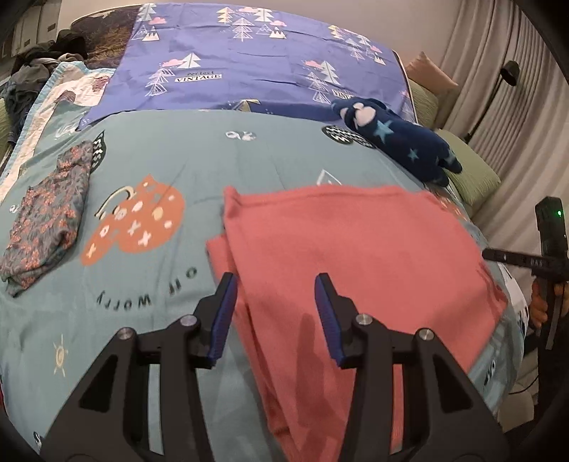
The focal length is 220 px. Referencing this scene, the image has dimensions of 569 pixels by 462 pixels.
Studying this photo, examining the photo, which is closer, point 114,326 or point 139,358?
point 139,358

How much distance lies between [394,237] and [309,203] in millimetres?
102

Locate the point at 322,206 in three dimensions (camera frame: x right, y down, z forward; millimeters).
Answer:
(48, -21, 220)

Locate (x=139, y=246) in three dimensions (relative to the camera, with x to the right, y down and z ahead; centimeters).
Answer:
(-12.7, 1.9, 17.9)

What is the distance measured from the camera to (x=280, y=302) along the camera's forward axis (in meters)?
0.135

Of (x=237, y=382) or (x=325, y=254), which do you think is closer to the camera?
(x=237, y=382)

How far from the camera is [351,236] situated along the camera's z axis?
201 millimetres

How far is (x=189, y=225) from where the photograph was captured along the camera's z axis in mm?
192

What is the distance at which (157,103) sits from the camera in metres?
0.490

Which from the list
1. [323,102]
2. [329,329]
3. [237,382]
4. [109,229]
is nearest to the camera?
[329,329]

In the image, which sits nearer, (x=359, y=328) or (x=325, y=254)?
(x=359, y=328)

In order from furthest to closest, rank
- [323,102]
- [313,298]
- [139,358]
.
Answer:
[323,102] → [313,298] → [139,358]

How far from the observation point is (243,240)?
0.551 ft

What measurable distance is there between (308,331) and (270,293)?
0.114 feet

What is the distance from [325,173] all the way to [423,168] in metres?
0.243

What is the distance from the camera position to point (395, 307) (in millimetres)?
154

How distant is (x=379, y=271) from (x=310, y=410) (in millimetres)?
129

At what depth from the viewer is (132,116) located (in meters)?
0.378

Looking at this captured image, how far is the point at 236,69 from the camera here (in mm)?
621

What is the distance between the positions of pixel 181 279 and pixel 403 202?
288 mm

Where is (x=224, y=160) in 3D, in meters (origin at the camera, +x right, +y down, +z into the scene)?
(-0.064, -0.084, 0.265)

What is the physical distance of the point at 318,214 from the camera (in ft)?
0.693

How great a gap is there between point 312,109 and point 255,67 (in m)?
0.281
